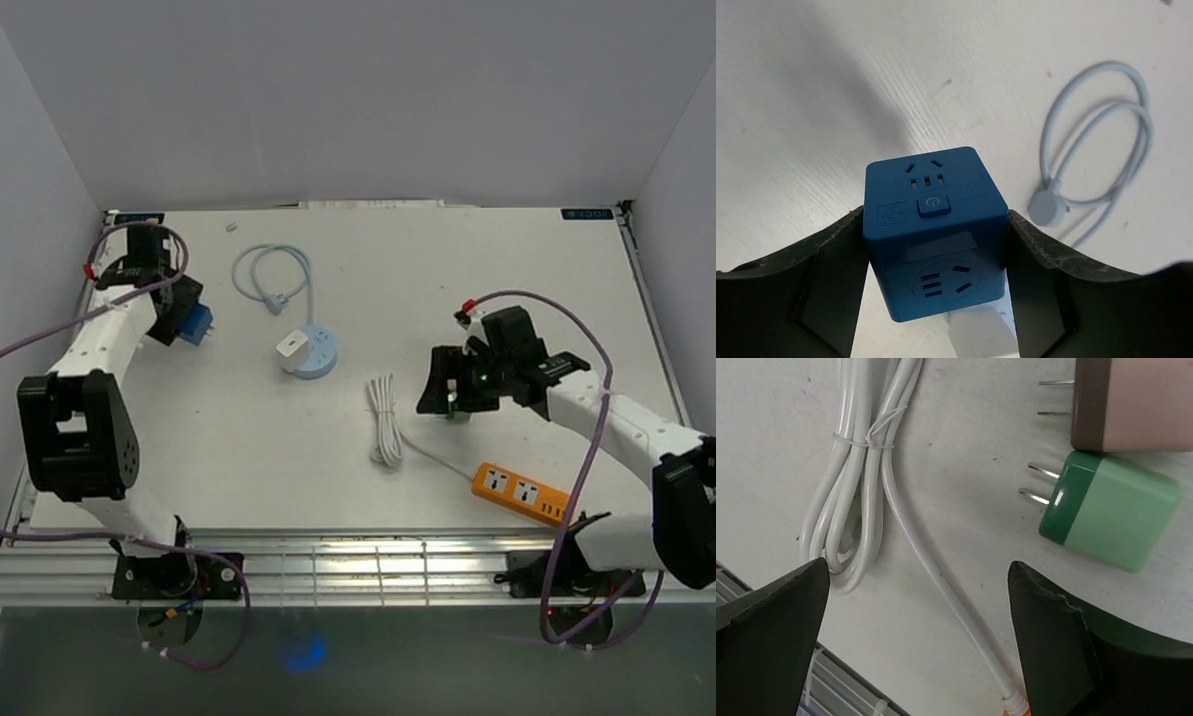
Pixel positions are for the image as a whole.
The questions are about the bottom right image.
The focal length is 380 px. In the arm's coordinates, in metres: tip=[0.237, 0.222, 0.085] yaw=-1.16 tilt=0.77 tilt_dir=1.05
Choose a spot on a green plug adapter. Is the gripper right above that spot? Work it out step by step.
Green plug adapter: at (1111, 512)
Spot straight below the gripper: (987, 525)
Error right in the image ~ 0.063 m
Error up in the image ~ 0.022 m
Image right, in the arm's axes = (cos(yaw), sin(yaw)) = (cos(-1.16), sin(-1.16)) = (0.399, -0.917)
Image up, in the arm's axes = (-sin(yaw), cos(yaw)) = (0.917, 0.399)
Move = error right * image right + error up * image up = 0.063 * (0.399, -0.917) + 0.022 * (0.917, 0.399) = (0.045, -0.049) m
Goal = tip + move = (0.237, 0.222) + (0.045, -0.049) = (0.282, 0.173) m
Distance to move = sqrt(0.045**2 + (-0.049)**2) = 0.067 m
Lined up (within 0.02 m)? 0.067 >= 0.02, so no
